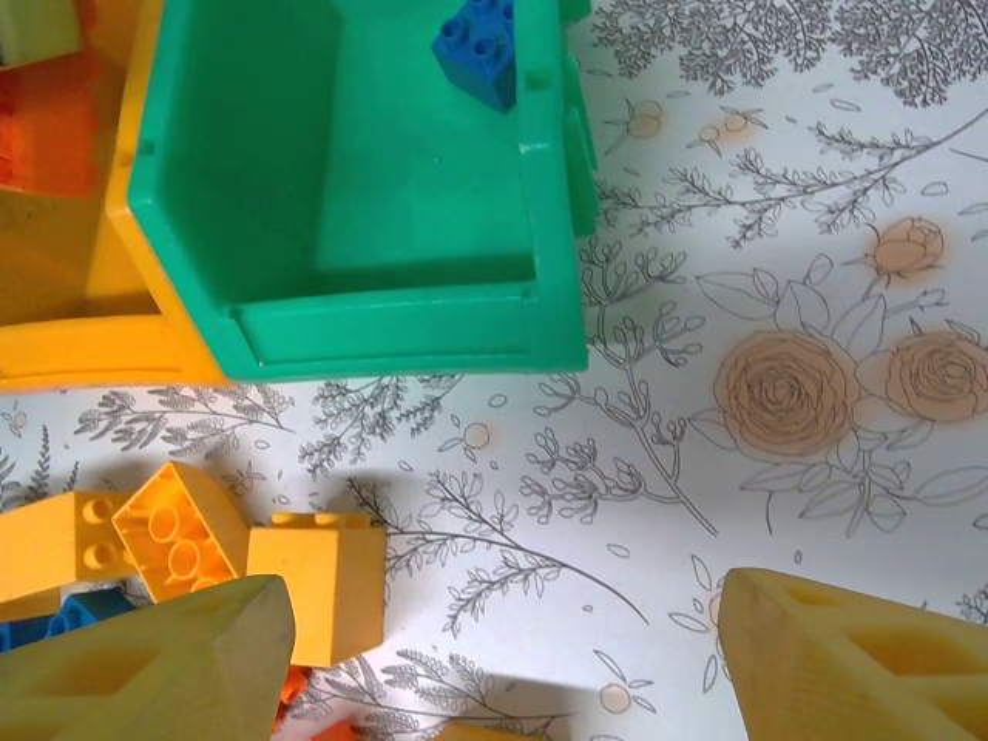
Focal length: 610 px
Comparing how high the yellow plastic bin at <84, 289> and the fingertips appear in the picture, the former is higher.
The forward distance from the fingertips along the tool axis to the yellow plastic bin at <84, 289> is 19.1 cm.
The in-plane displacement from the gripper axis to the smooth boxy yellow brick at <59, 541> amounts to 15.4 cm to the left and 7.1 cm down.
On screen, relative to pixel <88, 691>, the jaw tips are higher.
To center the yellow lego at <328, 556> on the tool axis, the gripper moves 5.1 cm to the left and 5.3 cm down.
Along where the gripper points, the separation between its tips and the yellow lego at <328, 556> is 6.9 cm.
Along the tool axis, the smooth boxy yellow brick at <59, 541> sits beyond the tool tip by 9.5 cm.
